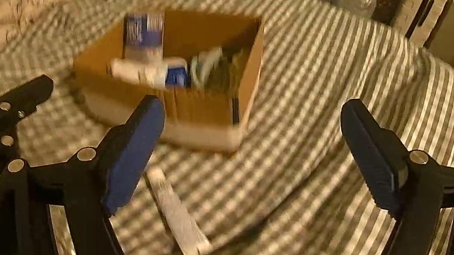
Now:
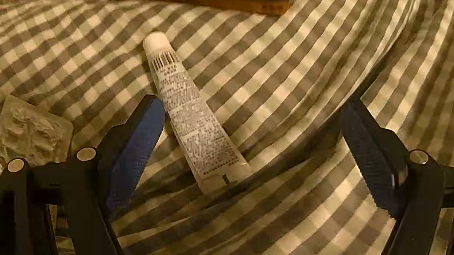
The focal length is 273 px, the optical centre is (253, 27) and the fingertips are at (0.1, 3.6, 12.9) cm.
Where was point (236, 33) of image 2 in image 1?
[204, 169]
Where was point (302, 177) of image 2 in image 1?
[240, 250]
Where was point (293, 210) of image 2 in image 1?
out of view
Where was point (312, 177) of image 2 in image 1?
[244, 250]
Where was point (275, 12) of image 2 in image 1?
[229, 154]
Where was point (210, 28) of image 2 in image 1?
[188, 165]
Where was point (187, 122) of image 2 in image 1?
[176, 221]
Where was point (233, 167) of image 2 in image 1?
[202, 245]
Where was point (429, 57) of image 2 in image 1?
[332, 183]
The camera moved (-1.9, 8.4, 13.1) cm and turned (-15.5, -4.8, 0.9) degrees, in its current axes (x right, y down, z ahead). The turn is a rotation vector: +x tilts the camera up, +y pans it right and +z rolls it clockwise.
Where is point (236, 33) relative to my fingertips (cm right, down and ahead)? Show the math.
Match in image 1: (204, 169)
Lens distortion: too large to triangulate
Depth by eye ≈ 20.9 cm
Right of the camera = (x - centre x) × depth / focal length = (236 - 253) × 20.9 / 273 = -1.3 cm
Down from the camera = (y - centre y) × depth / focal length = (33 - 27) × 20.9 / 273 = 0.5 cm
Offset = (right, down, depth) - fingertips = (-1.3, 0.5, 20.9) - (0.1, 3.6, 12.9) = (-1.4, -3.1, 8.0) cm
Between the fingers? no
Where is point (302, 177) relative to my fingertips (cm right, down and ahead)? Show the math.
Match in image 1: (240, 250)
Lens distortion: too large to triangulate
Depth by eye ≈ 14.1 cm
Right of the camera ≈ 2.9 cm
Down from the camera ≈ 8.9 cm
Offset = (right, down, depth) - fingertips = (2.9, 8.9, 14.1) - (0.1, 3.6, 12.9) = (2.8, 5.3, 1.2) cm
Between the fingers? no
